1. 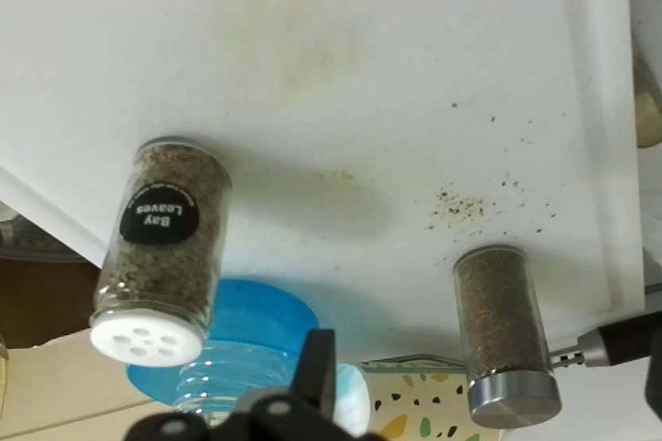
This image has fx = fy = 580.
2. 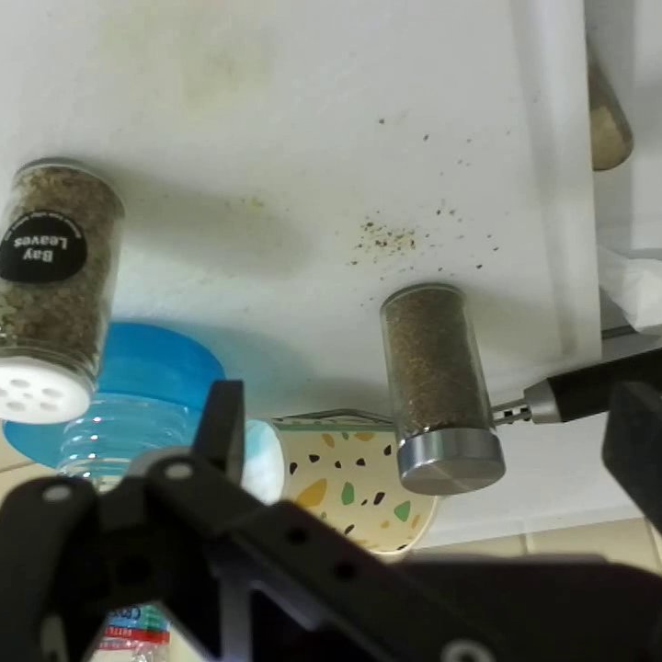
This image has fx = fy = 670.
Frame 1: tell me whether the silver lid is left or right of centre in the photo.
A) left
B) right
B)

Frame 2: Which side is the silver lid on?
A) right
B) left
A)

